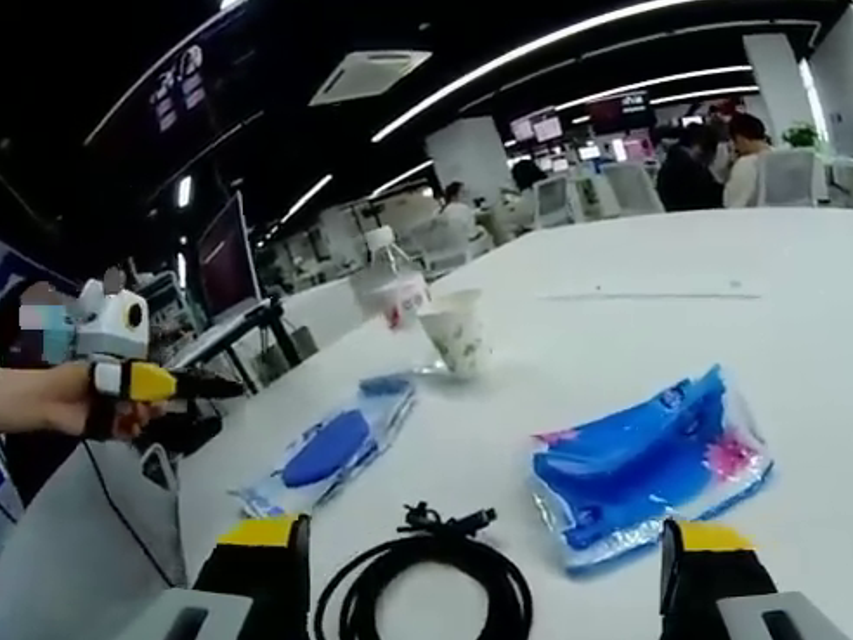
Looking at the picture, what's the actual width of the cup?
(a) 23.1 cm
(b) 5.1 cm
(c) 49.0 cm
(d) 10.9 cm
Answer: (b)
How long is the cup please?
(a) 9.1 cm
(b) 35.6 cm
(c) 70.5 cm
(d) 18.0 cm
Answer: (a)
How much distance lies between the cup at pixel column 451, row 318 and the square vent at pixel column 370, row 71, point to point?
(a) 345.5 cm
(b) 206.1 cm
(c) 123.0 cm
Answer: (a)
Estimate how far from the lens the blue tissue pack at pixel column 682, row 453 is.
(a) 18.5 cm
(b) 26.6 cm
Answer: (a)
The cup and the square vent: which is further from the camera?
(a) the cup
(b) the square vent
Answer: (b)
